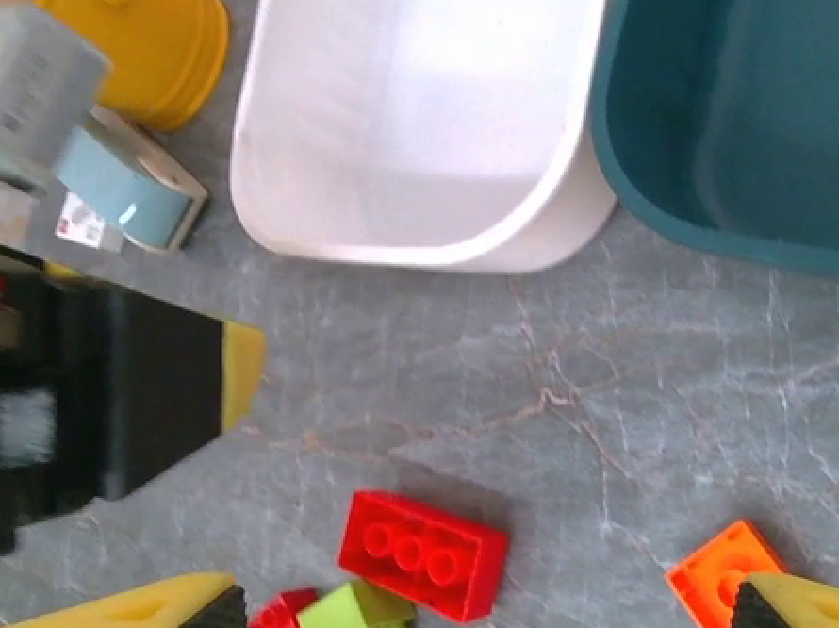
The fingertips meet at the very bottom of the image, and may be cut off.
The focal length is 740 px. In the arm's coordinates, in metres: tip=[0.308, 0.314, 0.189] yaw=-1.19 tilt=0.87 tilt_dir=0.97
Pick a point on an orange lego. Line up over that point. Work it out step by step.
Orange lego: at (709, 576)
Spot straight below the gripper: (780, 544)
Gap right in the picture ≈ -0.020 m
Gap up in the picture ≈ -0.010 m
Picture right, in the arm's axes = (cos(yaw), sin(yaw)) = (cos(-1.19), sin(-1.19)) = (0.372, -0.928)
Picture up, in the arm's axes = (-sin(yaw), cos(yaw)) = (0.928, 0.372)
Move = gap right × picture right + gap up × picture up = -0.020 × (0.372, -0.928) + (-0.010) × (0.928, 0.372) = (-0.017, 0.015) m
Goal = tip + move = (0.308, 0.314) + (-0.017, 0.015) = (0.291, 0.329) m
Length of the move = √((-0.017)² + 0.015²) = 0.023 m
Lined up before moving (within 0.02 m)? 0.023 ≥ 0.02, so no
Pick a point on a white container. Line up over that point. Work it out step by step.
White container: at (411, 123)
Spot straight below the gripper: (780, 544)
Gap right in the picture ≈ -0.145 m
Gap up in the picture ≈ 0.185 m
Picture right, in the arm's axes = (cos(yaw), sin(yaw)) = (cos(-1.19), sin(-1.19)) = (0.372, -0.928)
Picture up, in the arm's axes = (-sin(yaw), cos(yaw)) = (0.928, 0.372)
Move = gap right × picture right + gap up × picture up = -0.145 × (0.372, -0.928) + 0.185 × (0.928, 0.372) = (0.118, 0.203) m
Goal = tip + move = (0.308, 0.314) + (0.118, 0.203) = (0.426, 0.517) m
Length of the move = √(0.118² + 0.203²) = 0.235 m
Lined up before moving (within 0.02 m)? 0.235 ≥ 0.02, so no
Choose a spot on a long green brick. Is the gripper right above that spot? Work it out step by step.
Long green brick: at (357, 619)
Spot straight below the gripper: (780, 544)
Gap right in the picture ≈ -0.147 m
Gap up in the picture ≈ -0.030 m
Picture right, in the arm's axes = (cos(yaw), sin(yaw)) = (cos(-1.19), sin(-1.19)) = (0.372, -0.928)
Picture up, in the arm's axes = (-sin(yaw), cos(yaw)) = (0.928, 0.372)
Move = gap right × picture right + gap up × picture up = -0.147 × (0.372, -0.928) + (-0.030) × (0.928, 0.372) = (-0.083, 0.125) m
Goal = tip + move = (0.308, 0.314) + (-0.083, 0.125) = (0.225, 0.439) m
Length of the move = √((-0.083)² + 0.125²) = 0.150 m
Lined up (within 0.02 m)? 0.150 ≥ 0.02, so no
